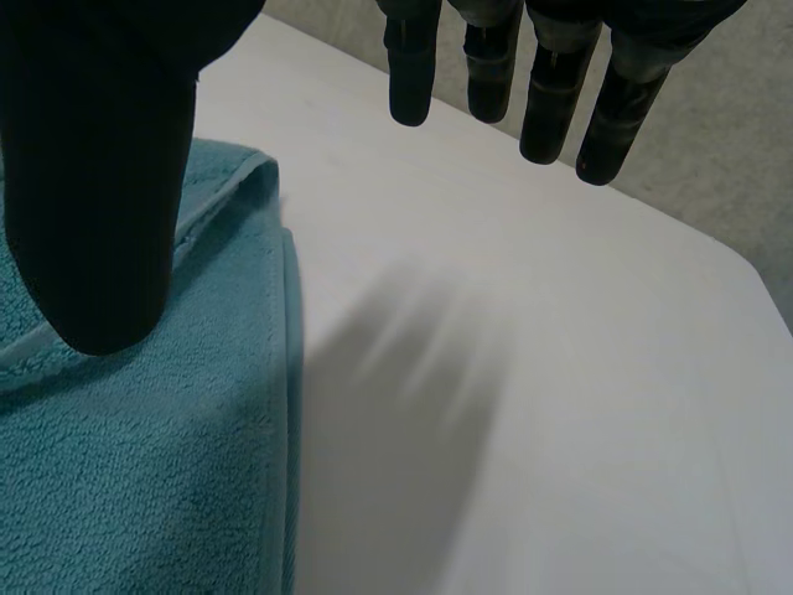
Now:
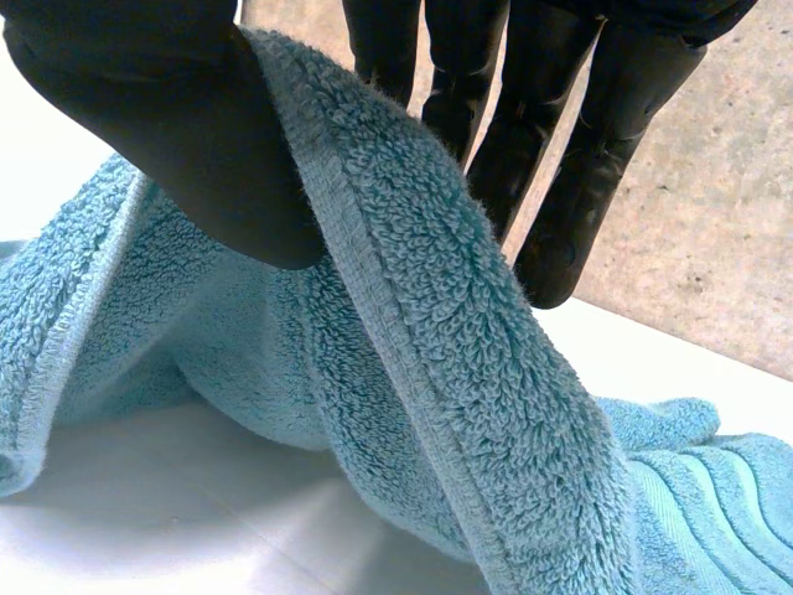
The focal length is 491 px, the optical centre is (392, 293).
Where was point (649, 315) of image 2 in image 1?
[442, 88]
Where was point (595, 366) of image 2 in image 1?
[358, 108]
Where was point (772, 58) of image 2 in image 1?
out of view
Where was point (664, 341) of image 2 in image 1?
[446, 110]
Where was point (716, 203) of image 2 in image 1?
out of view
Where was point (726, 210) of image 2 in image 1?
out of view
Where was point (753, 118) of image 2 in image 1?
out of view
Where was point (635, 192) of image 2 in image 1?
out of view
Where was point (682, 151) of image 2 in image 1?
out of view
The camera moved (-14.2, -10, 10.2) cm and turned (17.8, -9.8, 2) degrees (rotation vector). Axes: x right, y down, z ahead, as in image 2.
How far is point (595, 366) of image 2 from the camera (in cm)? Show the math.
Match in image 1: (358, 108)
Lens distortion: small
Corrected for the turn = (358, 108) rotated by (-17.8, 9.8, -2) degrees = (439, 268)
Parallax in x = 439 − 595 = -156 px
Pixels from centre = 439 − 392 = 47 px
Depth = (focal length × move right − pixels from centre × move ahead) / parallax = (491 × (-14.2) − 47 × 10.2) / (-156) = (-6972.2 − 479.4) / (-156) = -7451.6 / (-156) = 47.8 cm
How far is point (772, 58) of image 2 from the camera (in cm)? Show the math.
Match in image 1: out of view, so can't triangulate
Depth by eye ≈ 50.2 cm
